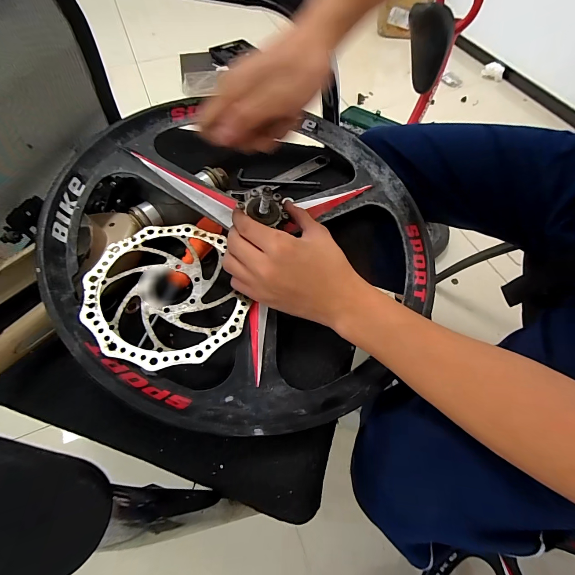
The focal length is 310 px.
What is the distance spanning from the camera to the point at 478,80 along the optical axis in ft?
4.63

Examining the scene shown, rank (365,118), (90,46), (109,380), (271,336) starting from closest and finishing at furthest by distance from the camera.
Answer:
(109,380), (271,336), (90,46), (365,118)

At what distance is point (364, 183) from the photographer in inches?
16.11

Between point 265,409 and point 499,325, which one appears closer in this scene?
point 265,409

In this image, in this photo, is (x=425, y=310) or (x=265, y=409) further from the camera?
(x=425, y=310)

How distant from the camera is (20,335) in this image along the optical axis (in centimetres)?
28.4

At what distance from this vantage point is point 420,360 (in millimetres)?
241

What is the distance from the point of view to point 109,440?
28.5 centimetres

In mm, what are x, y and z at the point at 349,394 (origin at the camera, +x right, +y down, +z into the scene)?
(57, 99, 281)

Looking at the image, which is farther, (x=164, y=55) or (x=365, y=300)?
(x=164, y=55)

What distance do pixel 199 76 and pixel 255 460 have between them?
1461mm

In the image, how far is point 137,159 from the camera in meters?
0.35

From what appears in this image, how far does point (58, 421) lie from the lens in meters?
0.30

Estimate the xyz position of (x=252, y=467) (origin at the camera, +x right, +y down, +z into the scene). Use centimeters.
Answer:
(-2.9, 15.3, 26.0)

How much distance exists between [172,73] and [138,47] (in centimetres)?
17.6

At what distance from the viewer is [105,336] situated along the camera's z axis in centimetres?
26.2

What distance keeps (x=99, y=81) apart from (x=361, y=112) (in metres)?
1.12

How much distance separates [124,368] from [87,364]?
27mm

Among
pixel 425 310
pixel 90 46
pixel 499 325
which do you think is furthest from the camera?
pixel 499 325

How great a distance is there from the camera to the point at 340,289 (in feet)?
0.86

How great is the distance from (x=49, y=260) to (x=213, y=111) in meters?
0.20

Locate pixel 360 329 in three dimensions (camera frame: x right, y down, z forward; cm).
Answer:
(6.2, 3.6, 26.2)

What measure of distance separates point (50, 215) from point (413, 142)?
469 mm
